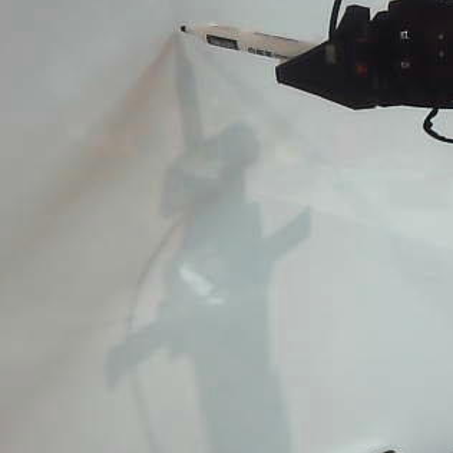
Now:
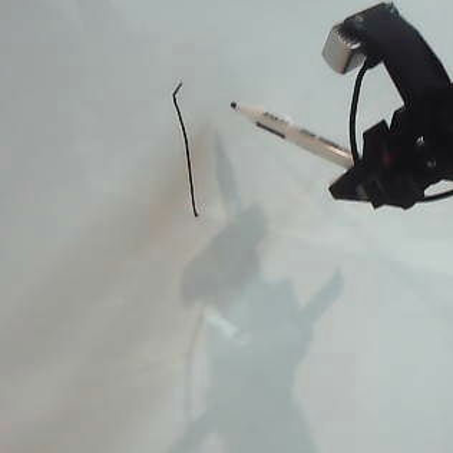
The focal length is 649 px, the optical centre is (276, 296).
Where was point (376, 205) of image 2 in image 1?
moved
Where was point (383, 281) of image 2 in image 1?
[366, 243]
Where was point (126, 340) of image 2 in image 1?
[101, 286]
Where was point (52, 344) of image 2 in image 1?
[23, 286]
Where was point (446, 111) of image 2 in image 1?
moved
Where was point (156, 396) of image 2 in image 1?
[130, 345]
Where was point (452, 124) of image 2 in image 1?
moved
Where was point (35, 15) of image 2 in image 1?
out of view
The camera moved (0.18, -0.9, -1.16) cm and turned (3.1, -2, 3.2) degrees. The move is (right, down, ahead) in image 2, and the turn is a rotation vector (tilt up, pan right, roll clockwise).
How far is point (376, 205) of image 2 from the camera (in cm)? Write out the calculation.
Same point in image 1: it moved, so can't triangulate
Depth by eye ~ 44.8 cm
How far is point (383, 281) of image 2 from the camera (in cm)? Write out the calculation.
Same point in image 1: (366, 243)
Lens distortion: small
Without the rotation = (366, 243) rotated by (-3.1, 2, -3.2) degrees = (387, 272)
Disparity in y = 272 - 281 = -9 px, too small to triangulate
Depth by eye ~ 67.6 cm
